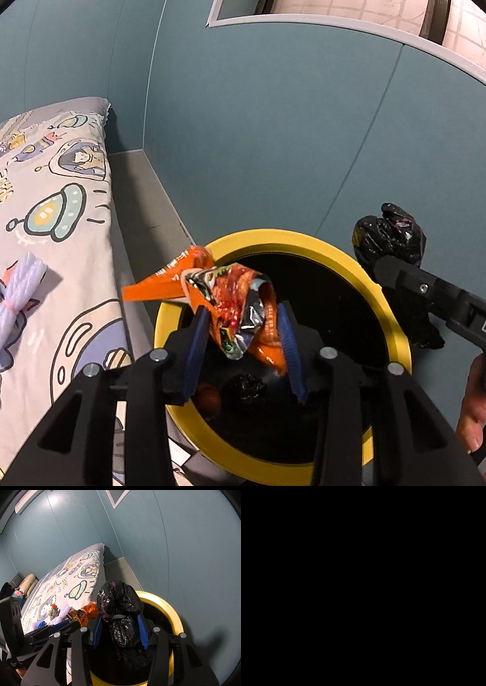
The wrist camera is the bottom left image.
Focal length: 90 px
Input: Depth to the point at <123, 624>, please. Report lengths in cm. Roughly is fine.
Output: 10 centimetres.
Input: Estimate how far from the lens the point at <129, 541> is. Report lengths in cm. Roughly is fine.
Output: 70 centimetres.
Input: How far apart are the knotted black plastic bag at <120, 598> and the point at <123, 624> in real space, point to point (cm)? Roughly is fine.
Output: 3 centimetres.
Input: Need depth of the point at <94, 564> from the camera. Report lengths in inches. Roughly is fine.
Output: 30 inches.
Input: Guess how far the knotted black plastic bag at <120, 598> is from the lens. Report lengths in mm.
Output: 114 millimetres.
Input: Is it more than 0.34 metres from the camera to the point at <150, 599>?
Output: No.
